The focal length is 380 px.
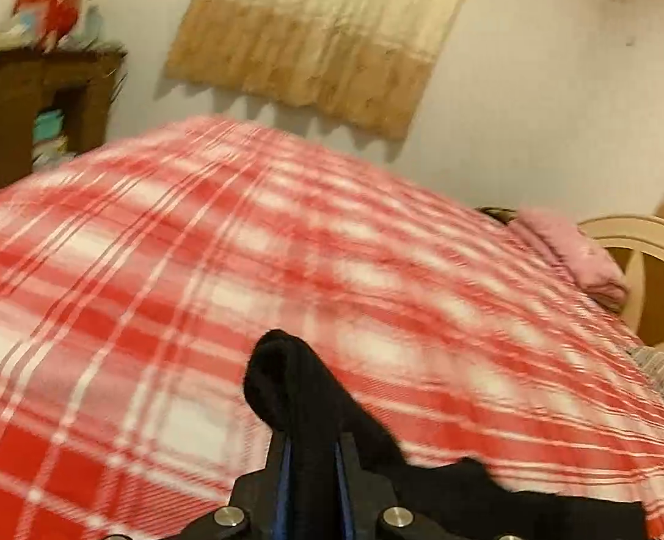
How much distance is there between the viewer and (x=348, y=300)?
455 millimetres

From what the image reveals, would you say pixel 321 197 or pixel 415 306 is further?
pixel 321 197

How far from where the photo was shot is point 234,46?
6.465 ft

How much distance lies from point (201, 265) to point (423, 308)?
30.6 centimetres

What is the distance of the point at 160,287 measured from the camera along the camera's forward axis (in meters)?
0.326

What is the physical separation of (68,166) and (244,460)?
545 millimetres

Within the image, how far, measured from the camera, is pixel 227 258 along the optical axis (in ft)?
1.397

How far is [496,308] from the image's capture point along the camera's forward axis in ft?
2.149

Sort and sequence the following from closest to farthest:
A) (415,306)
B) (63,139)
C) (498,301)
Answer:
(415,306) → (498,301) → (63,139)

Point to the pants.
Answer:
(297,388)

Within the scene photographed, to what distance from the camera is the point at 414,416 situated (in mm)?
323

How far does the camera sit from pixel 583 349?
71.7 cm

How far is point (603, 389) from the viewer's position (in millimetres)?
591

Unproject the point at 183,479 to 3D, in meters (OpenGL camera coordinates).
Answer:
(-0.088, -0.122, -0.185)

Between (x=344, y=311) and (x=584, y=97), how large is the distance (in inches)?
108.93

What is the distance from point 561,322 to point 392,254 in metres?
0.493

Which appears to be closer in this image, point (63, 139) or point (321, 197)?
point (321, 197)

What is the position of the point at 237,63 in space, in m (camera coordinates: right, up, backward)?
(-0.542, 1.299, -2.025)
